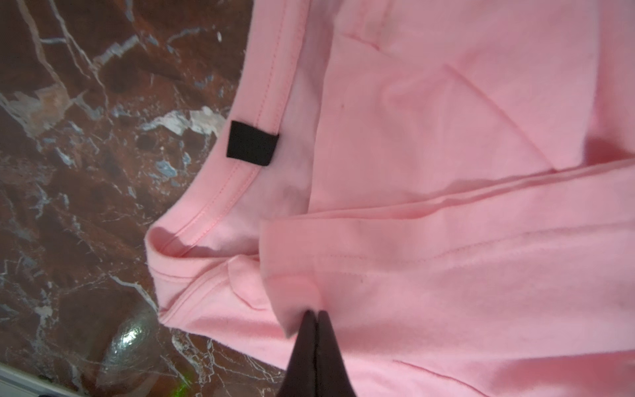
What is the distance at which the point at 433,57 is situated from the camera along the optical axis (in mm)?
86

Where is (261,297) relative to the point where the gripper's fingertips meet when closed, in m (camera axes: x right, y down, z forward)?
(-0.029, 0.000, 0.027)

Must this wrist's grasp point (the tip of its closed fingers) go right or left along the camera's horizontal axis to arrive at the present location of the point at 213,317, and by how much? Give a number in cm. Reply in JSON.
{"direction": "left", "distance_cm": 6.0}

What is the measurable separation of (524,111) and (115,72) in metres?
0.18

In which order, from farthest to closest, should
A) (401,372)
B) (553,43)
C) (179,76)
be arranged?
(401,372) → (179,76) → (553,43)

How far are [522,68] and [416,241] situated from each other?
0.07 meters

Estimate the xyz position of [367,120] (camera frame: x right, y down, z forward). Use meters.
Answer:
(0.022, -0.031, 0.096)

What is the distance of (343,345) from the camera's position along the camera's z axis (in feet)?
0.38

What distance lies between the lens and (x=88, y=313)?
6.02 inches

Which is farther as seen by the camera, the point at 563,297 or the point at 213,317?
the point at 213,317

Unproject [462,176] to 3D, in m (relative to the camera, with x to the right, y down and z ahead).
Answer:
(0.063, -0.009, 0.096)

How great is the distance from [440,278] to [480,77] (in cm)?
8.3

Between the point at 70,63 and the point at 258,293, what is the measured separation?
0.14 meters

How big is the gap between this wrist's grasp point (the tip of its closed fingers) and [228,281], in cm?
5.4

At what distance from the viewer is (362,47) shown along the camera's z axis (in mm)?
88

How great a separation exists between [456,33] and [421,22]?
0.01 m

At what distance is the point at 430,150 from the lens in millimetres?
95

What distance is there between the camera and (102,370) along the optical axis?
0.17 m

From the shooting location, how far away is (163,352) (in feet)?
0.52

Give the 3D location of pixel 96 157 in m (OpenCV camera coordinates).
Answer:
(-0.116, -0.020, 0.117)

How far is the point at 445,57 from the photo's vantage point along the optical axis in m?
0.09

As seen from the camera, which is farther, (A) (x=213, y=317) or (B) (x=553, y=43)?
(A) (x=213, y=317)

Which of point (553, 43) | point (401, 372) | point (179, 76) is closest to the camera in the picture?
point (553, 43)

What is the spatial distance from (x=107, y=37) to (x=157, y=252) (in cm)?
9.8

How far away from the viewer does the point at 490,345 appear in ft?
0.36

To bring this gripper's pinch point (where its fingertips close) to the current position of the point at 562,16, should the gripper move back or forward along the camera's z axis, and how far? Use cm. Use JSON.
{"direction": "back", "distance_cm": 1.7}

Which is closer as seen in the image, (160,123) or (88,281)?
(160,123)
